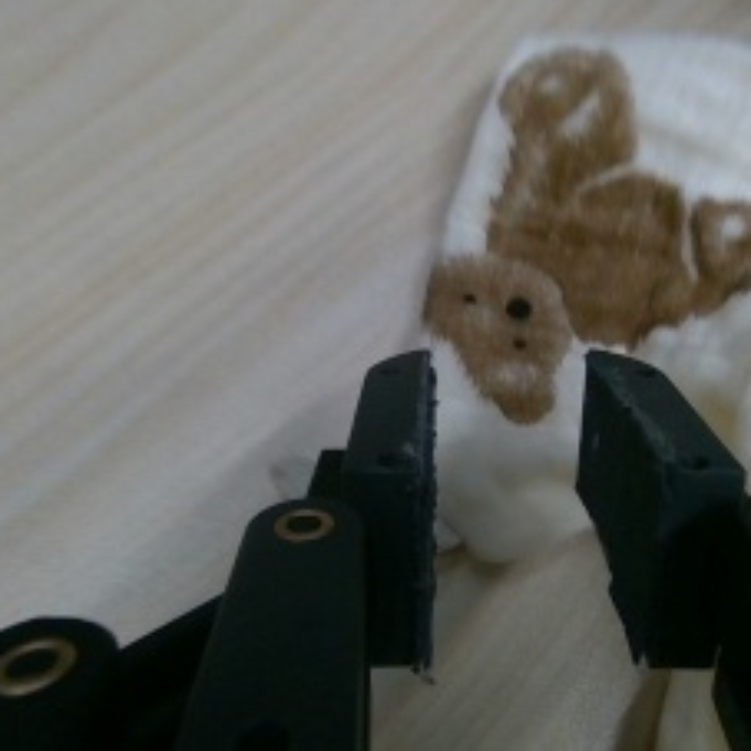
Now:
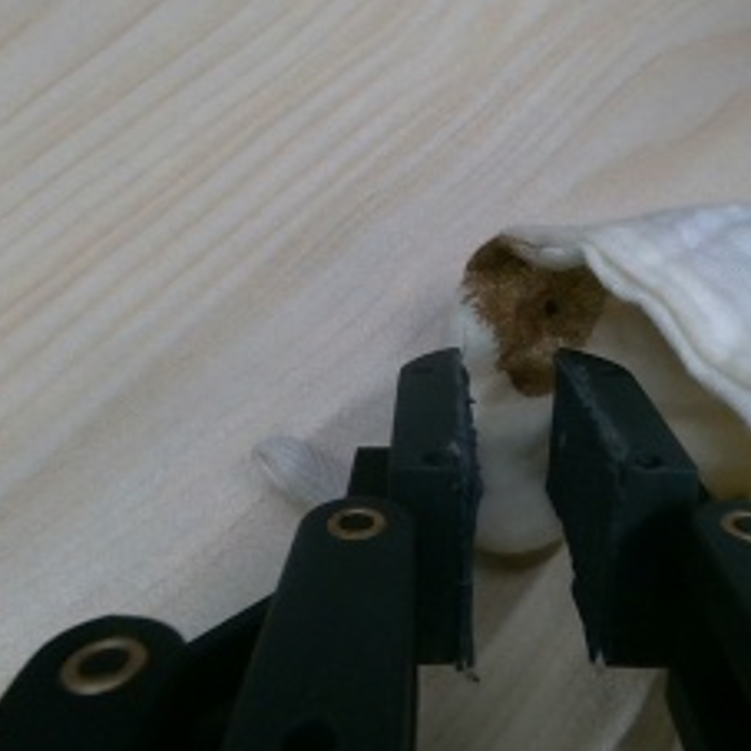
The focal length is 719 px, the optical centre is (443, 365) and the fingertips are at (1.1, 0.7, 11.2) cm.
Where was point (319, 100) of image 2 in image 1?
[334, 147]
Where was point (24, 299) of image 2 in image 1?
[54, 322]
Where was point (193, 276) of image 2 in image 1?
[214, 305]
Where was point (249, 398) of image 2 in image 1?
[266, 420]
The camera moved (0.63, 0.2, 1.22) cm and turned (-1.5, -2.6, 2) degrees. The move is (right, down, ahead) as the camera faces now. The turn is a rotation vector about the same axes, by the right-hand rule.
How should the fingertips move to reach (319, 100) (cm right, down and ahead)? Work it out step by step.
Same point in image 1: (334, 147)
Lens distortion: small
Without the rotation = (334, 147) rotated by (1.5, 2.6, -2) degrees = (359, 131)
Disparity in x = 359 − 319 = 40 px
Pixels from centre = 359 − 443 = -84 px
Depth = (focal length × move right − pixels from centre × move ahead) ÷ disparity = (719 × 0.63 − (-84) × 1.22) ÷ 40 = (452.97 − (-102.48)) ÷ 40 = 555.45 ÷ 40 = 13.9 cm
Right of the camera = (x − centre x) × depth ÷ focal length = (319 − 443) × 13.9 ÷ 719 = -2.4 cm
Down from the camera = (y − centre y) × depth ÷ focal length = (100 − 365) × 13.9 ÷ 719 = -5.1 cm
From the fingertips = (right, down, depth) − fingertips = (-2.4, -5.1, 13.9) − (1.1, 0.7, 11.2) = (-3.5, -5.8, 2.7) cm
Between the fingers? no
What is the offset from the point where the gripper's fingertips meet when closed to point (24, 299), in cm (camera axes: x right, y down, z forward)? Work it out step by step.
Same point in image 1: (54, 322)
Lens distortion: small
Without the rotation = (54, 322) rotated by (1.5, 2.6, -2) degrees = (93, 317)
Disparity in x = 93 − 24 = 69 px
Pixels from centre = 93 − 443 = -350 px
Depth = (focal length × move right − pixels from centre × move ahead) ÷ disparity = (719 × 0.63 − (-350) × 1.22) ÷ 69 = (452.97 − (-427)) ÷ 69 = 879.97 ÷ 69 = 12.8 cm
Right of the camera = (x − centre x) × depth ÷ focal length = (24 − 443) × 12.8 ÷ 719 = -7.5 cm
Down from the camera = (y − centre y) × depth ÷ focal length = (299 − 365) × 12.8 ÷ 719 = -1.2 cm
From the fingertips = (right, down, depth) − fingertips = (-7.5, -1.2, 12.8) − (1.1, 0.7, 11.2) = (-8.6, -1.9, 1.6) cm
Between the fingers? no
